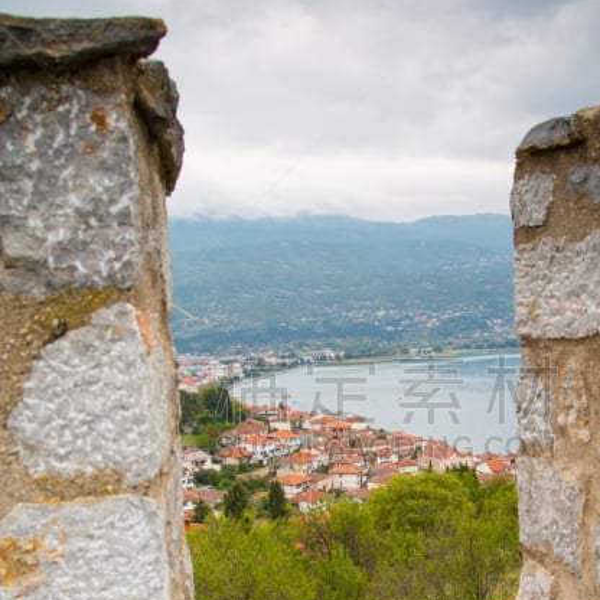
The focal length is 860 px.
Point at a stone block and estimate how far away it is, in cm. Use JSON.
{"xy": [98, 401], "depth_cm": 147.9}
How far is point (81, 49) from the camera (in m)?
1.424
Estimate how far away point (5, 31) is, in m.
1.404
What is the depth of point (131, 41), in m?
1.433
